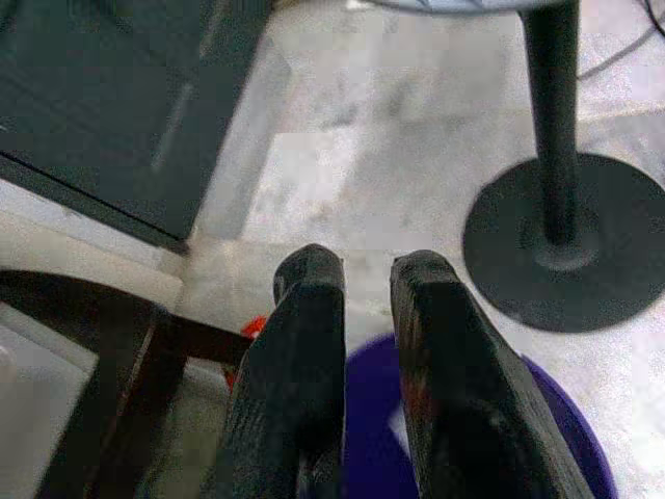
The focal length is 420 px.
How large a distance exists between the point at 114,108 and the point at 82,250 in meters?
0.289

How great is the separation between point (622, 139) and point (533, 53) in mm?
418

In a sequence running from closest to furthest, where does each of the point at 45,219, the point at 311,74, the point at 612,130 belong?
the point at 612,130, the point at 45,219, the point at 311,74

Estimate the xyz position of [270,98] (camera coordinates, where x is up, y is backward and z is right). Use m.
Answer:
(0.372, -1.050, -0.155)

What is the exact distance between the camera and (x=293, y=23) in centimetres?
110.6

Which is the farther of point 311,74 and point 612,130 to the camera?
point 311,74

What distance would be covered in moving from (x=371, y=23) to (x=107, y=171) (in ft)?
2.178

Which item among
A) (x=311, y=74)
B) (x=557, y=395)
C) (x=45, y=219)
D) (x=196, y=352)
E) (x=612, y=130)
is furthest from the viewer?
(x=311, y=74)

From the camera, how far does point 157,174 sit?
36.84 inches

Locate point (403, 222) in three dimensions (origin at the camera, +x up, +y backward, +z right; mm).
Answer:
(45, -775, 129)

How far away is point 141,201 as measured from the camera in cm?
91.3

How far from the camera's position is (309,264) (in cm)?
9.0

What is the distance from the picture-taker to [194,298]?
3.139 feet

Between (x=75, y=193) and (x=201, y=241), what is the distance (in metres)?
0.281

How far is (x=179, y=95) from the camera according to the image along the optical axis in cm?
95.9

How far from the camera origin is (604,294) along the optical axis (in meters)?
0.581

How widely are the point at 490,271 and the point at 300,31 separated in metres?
0.797

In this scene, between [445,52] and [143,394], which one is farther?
[445,52]

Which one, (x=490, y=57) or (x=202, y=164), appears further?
(x=202, y=164)

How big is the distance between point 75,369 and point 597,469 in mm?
450

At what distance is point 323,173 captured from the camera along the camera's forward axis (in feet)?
2.941

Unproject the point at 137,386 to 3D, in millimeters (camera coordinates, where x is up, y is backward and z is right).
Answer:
(-128, -392, -181)

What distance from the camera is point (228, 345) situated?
0.502 metres
